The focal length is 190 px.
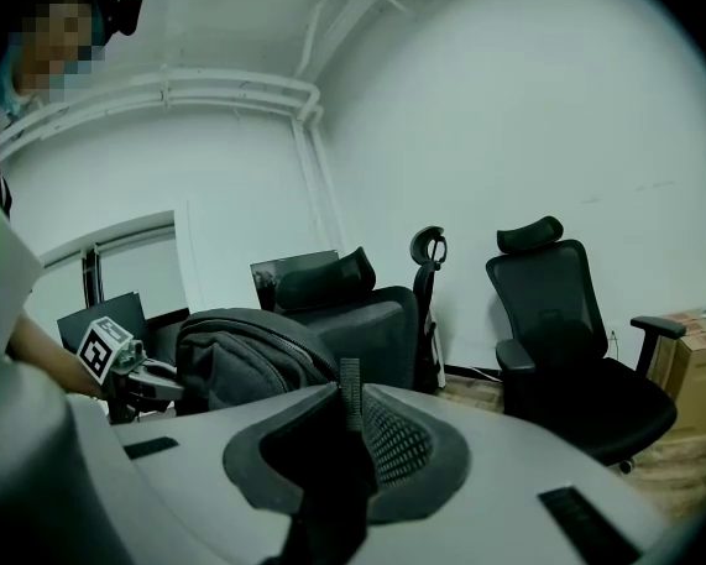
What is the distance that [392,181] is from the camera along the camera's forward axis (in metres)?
1.433

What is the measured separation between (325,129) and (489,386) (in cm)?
292.8

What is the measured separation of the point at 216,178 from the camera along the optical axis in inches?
47.31

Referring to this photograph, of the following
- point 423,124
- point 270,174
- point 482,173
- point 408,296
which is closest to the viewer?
point 408,296

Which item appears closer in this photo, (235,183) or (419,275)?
(419,275)

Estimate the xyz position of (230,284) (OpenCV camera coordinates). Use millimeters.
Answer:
(-856, 11, 1173)

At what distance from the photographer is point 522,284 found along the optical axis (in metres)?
0.779

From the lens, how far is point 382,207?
1.545m

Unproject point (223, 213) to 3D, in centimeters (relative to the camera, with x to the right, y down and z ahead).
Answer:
(-97.6, -53.4, 120.9)

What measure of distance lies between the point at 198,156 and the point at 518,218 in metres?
2.349

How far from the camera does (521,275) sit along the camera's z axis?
795 millimetres

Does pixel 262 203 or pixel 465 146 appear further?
pixel 262 203

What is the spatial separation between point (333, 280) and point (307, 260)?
2.432 feet

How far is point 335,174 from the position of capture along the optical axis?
1806 millimetres

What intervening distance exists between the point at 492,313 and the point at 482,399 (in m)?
0.612

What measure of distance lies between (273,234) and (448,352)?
173.1 cm

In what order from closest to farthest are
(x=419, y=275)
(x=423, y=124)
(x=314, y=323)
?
(x=314, y=323)
(x=419, y=275)
(x=423, y=124)

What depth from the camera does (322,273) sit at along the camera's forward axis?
647 mm

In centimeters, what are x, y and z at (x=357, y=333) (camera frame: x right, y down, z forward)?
(1.3, 13.0, 46.9)

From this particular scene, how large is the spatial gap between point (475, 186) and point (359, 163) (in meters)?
1.053

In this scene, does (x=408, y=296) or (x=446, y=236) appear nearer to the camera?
(x=408, y=296)

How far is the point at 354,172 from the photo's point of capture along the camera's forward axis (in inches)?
65.47

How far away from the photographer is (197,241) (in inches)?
42.23
